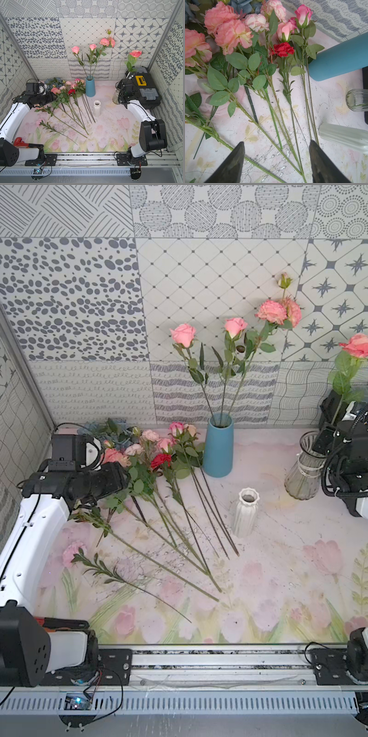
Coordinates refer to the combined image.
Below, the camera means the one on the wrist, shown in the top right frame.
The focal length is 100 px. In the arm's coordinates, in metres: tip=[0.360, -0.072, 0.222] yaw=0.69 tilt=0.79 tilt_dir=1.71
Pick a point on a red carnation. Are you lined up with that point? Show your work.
Red carnation: pixel (282, 49)
Where the gripper would land if lowered straight down: (241, 122)
Offset right in the image ≈ 0.091 m
Offset up in the image ≈ 0.188 m
Image right, in the arm's axes = (cos(yaw), sin(yaw)) = (cos(0.69), sin(0.69)) = (0.771, 0.637)
Image up, in the arm's axes = (-sin(yaw), cos(yaw)) = (-0.637, 0.771)
Move = offset right × image right + offset up × image up = 0.091 × (0.771, 0.637) + 0.188 × (-0.637, 0.771) = (-0.050, 0.203) m
Goal = tip + move = (0.360, -0.072) + (-0.050, 0.203) = (0.310, 0.131) m
Length of the move = √((-0.050)² + 0.203²) = 0.209 m
Lined up (within 0.02 m)? 0.209 ≥ 0.02, so no
